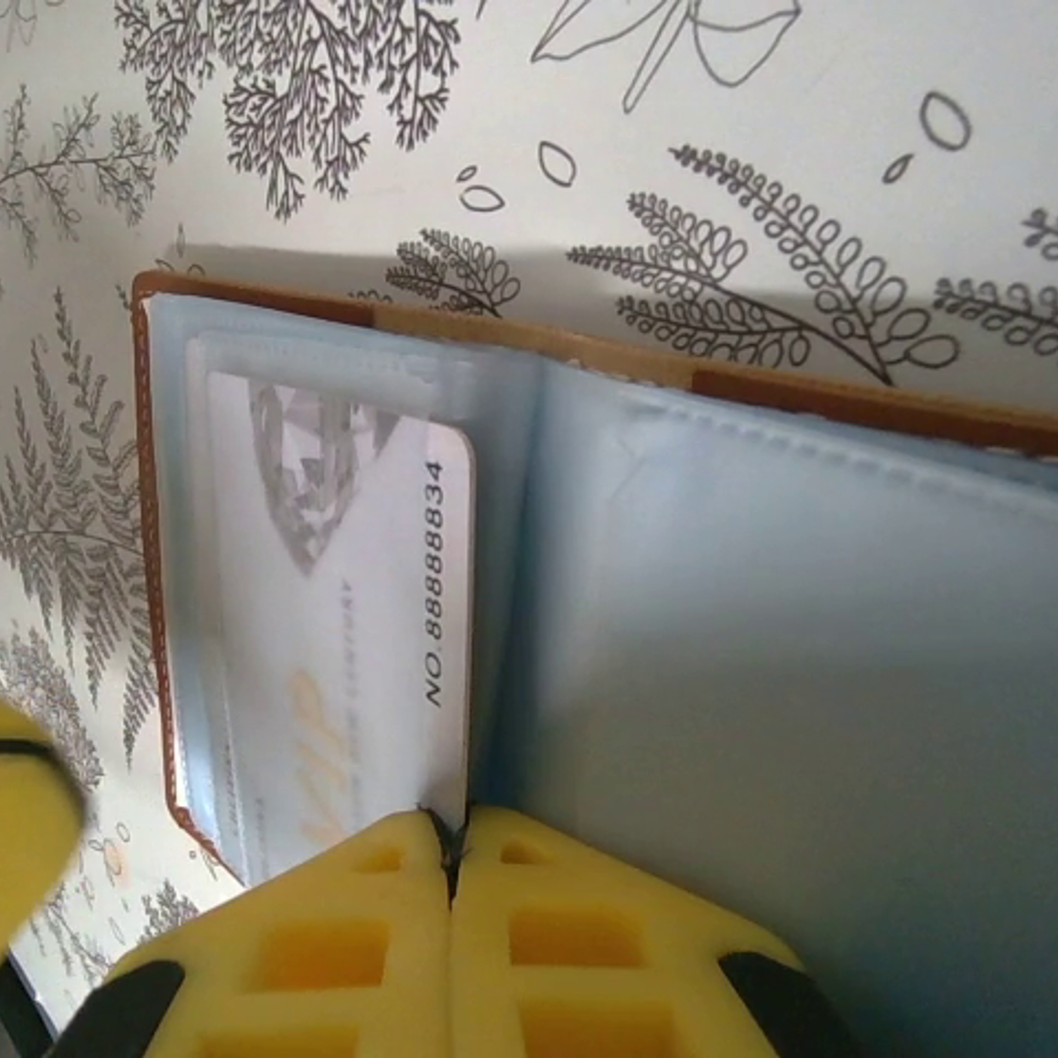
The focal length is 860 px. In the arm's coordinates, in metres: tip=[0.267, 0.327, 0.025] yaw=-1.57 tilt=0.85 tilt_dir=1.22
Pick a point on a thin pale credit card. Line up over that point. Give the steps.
Thin pale credit card: pixel (340, 494)
Where the gripper would land: (528, 814)
Offset right in the picture: about -0.013 m
Offset up in the picture: about 0.038 m
Picture right, in the arm's axes = (cos(yaw), sin(yaw)) = (cos(-1.57), sin(-1.57)) = (0.001, -1.000)
Picture up, in the arm's axes = (-sin(yaw), cos(yaw)) = (1.000, 0.001)
Move = offset right * picture right + offset up * picture up = -0.013 * (0.001, -1.000) + 0.038 * (1.000, 0.001) = (0.038, 0.013) m
New position = tip + move = (0.267, 0.327) + (0.038, 0.013) = (0.305, 0.340) m
Distance to move = sqrt(0.038^2 + 0.013^2) = 0.040 m
Lined up before moving (within 0.02 m)? 0.040 >= 0.02, so no
